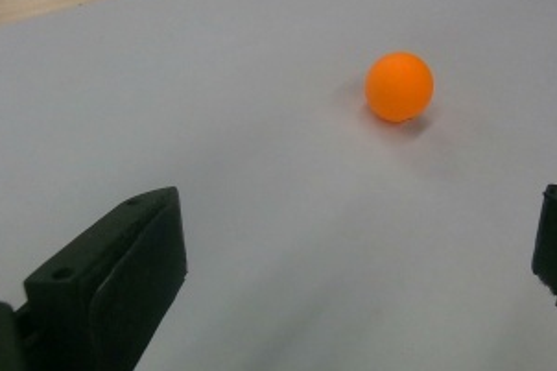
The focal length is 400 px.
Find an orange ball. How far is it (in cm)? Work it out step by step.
Location: (399, 82)
Edges: (366, 95), (432, 78)
Apparent size = sqrt((432 - 366)^2 + (95 - 78)^2) = 68 px
Real size ≈ 3.8 cm
Depth = focal length * real size / apparent size = 400 * 3.8 / 68 = 22.4 cm
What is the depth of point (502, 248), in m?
0.20
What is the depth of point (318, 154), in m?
0.23
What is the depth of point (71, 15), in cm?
28.4
